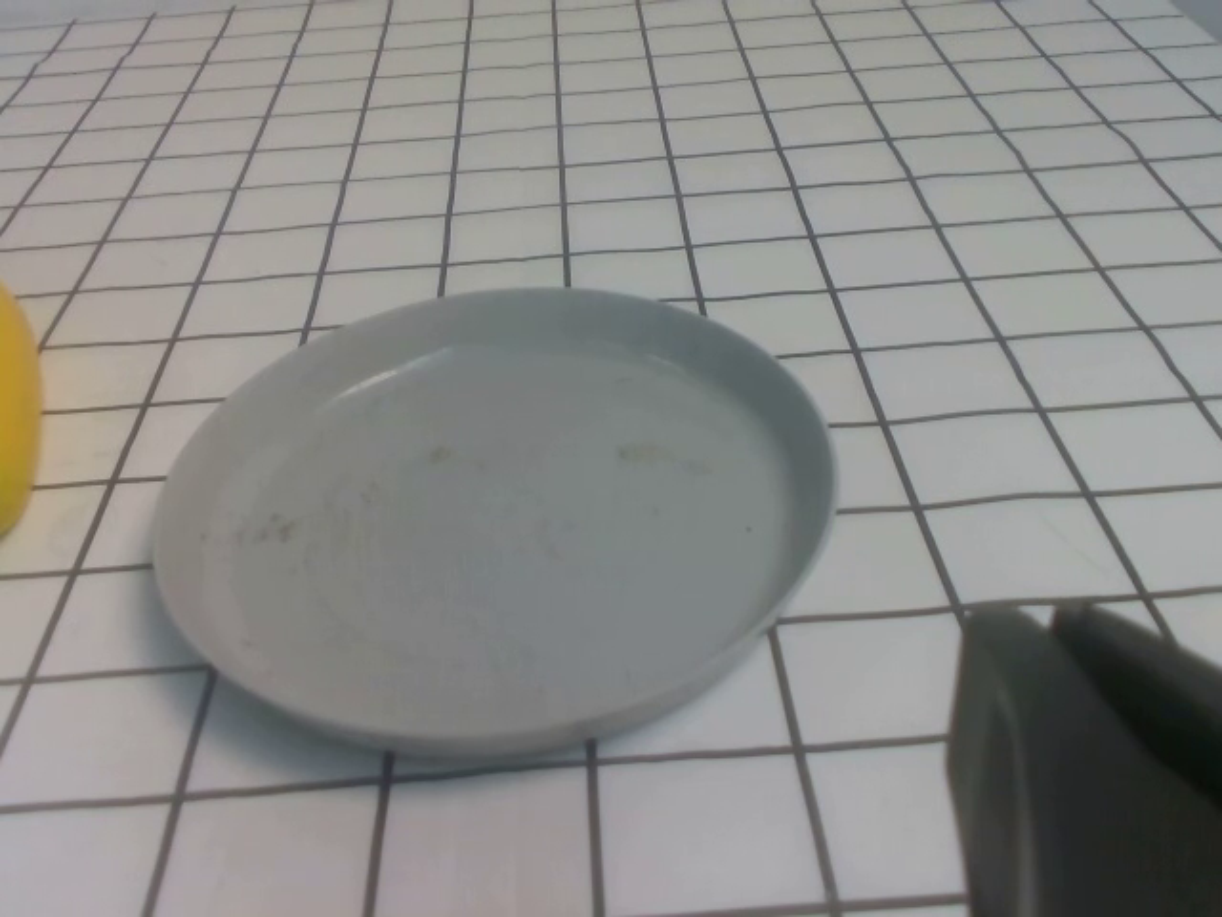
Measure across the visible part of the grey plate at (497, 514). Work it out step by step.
Actual span ~ 18.5 cm
Edge pixels: (153, 522), (831, 522)
Apparent span = 831 - 153 = 678 px
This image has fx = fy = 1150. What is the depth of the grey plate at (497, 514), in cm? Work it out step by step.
Distance from the camera = focal length * actual span / apparent span = 1150 * 18.5 / 678 = 31.4 cm
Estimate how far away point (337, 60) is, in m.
0.627
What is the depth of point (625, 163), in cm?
51.4
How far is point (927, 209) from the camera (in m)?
0.466
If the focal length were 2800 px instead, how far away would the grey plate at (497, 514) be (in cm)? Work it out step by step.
Distance from the camera = focal length * actual span / apparent span = 2800 * 18.5 / 678 = 76.4 cm
